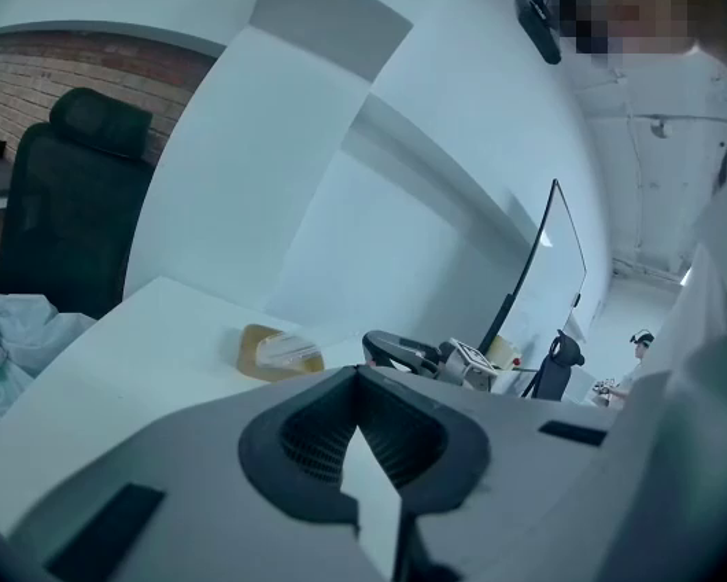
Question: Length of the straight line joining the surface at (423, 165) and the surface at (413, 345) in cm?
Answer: 77 cm

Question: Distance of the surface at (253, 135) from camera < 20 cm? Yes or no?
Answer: no

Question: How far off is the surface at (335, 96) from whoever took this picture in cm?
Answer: 40 cm

